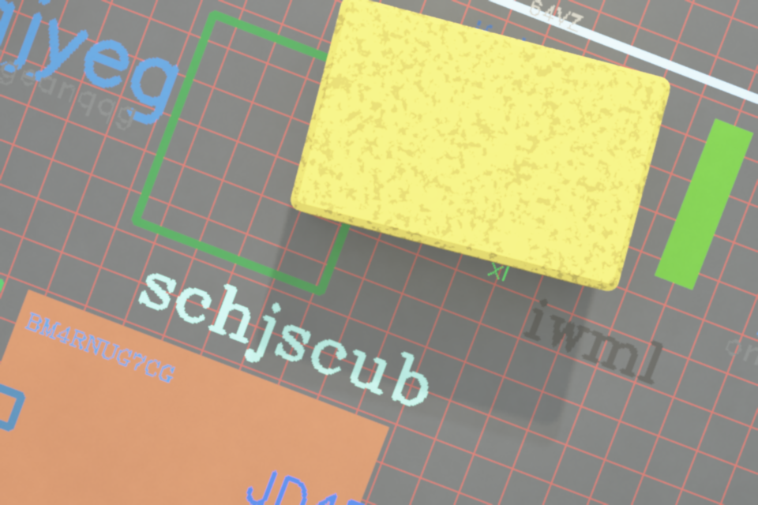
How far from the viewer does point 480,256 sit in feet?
0.73

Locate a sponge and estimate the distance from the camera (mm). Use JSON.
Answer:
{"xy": [479, 144], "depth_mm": 221}

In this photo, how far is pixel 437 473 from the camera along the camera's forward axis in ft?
0.84

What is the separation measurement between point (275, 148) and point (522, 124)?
0.243 ft

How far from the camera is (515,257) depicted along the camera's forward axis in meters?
0.22

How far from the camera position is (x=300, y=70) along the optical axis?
0.25 m

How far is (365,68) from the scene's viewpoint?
0.22m

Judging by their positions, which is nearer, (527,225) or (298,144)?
(527,225)

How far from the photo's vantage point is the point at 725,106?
255 millimetres

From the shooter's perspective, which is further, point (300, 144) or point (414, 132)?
point (300, 144)

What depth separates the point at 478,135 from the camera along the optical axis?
0.22 metres

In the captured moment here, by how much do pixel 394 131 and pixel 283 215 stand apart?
0.165ft

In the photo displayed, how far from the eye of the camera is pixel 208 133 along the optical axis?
255mm

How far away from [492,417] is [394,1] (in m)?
0.12

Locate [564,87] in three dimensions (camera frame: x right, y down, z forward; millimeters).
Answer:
(47, -42, 221)

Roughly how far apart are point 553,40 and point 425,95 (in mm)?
56

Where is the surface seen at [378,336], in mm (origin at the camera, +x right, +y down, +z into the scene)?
(0, 24, 256)
